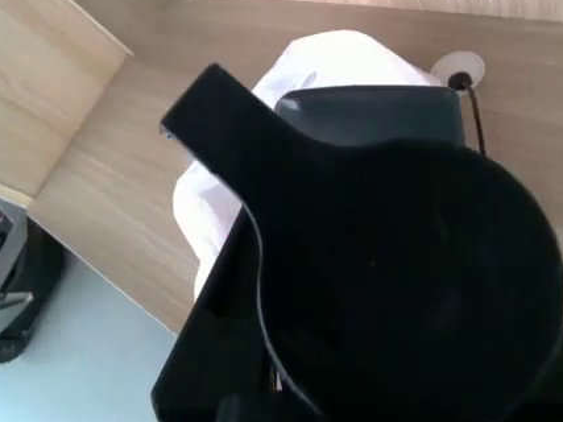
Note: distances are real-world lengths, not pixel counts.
The spot at pixel <88, 385> and the spot at pixel <133, 54> sit about 122.9 cm from each other.
The distance between the lens and the spot at pixel <133, 54> is 78.1 cm.
The spot at pixel <88, 385> sits 153.5 cm from the camera.
